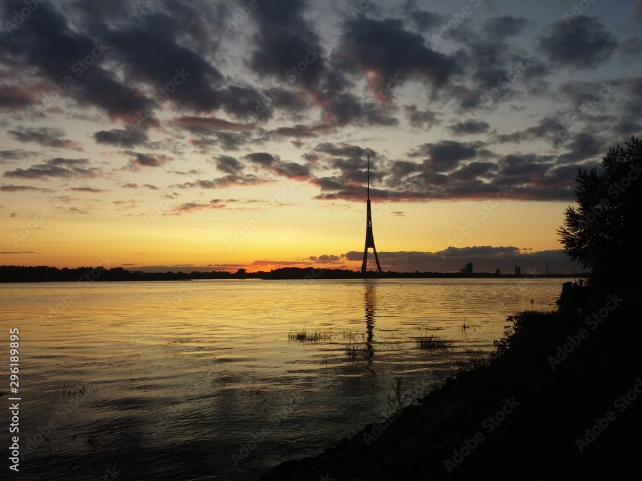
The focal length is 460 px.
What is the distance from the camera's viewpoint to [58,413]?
15.7 meters

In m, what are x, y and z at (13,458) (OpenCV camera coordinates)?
(-7.99, 5.67, 12.01)

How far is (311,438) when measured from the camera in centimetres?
1331

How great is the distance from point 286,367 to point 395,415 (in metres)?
10.4

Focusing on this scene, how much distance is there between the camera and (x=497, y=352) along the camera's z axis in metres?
17.8

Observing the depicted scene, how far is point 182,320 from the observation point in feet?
158

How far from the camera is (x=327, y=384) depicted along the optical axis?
64.7 ft

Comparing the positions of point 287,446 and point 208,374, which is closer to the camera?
point 287,446

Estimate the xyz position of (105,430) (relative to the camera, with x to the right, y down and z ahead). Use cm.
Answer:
(-657, 580, 1408)

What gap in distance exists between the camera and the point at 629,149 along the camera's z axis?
3694 centimetres

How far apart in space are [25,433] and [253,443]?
707 cm

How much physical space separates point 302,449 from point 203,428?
3.53 meters

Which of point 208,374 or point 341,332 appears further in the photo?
point 341,332

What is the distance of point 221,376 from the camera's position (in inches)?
842

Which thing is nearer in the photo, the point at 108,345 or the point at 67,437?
the point at 67,437

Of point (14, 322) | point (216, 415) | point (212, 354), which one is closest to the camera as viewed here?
point (216, 415)

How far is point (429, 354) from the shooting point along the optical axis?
87.1 ft

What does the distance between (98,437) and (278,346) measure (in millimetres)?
17401

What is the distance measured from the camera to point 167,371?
22.5 meters

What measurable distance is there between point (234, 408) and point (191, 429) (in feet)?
7.50

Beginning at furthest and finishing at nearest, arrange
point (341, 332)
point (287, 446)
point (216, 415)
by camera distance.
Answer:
point (341, 332) > point (216, 415) > point (287, 446)

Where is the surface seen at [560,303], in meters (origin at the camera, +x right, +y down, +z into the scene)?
(15.70, 4.15, 30.31)

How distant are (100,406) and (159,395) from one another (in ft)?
7.13
